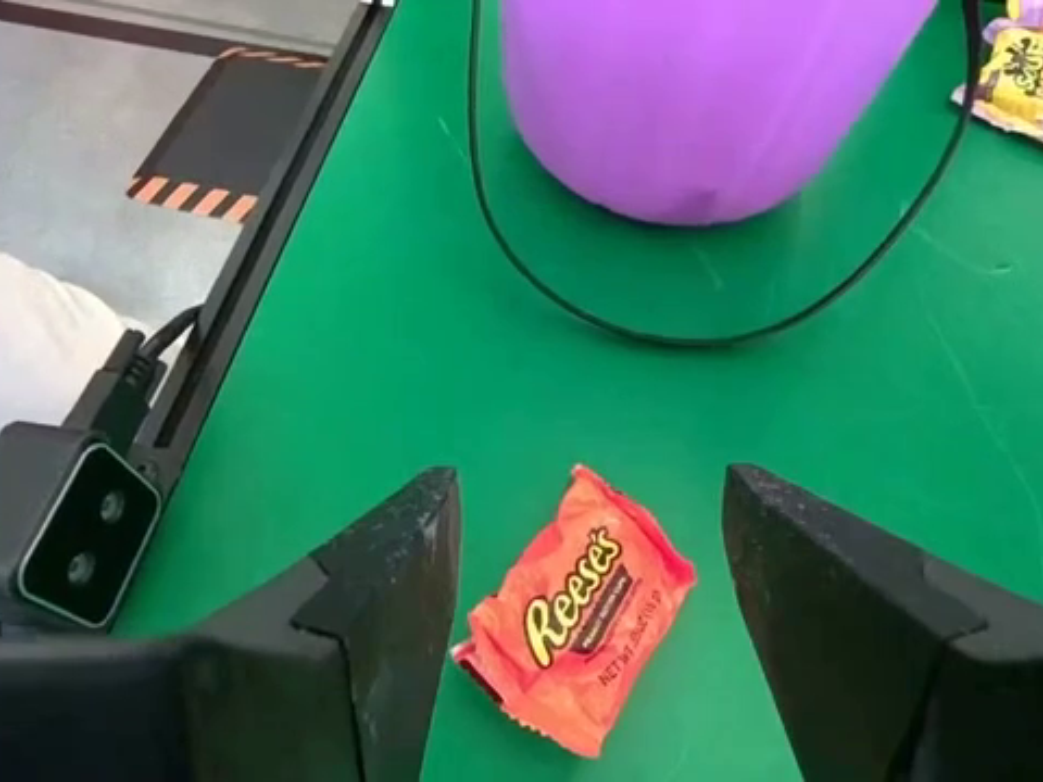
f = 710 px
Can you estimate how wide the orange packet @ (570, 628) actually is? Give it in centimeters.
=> That'd be about 4.7 cm.
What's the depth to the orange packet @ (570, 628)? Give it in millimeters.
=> I'd estimate 200 mm.
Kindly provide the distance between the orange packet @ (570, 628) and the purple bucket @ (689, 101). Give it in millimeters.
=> I'd say 171 mm.
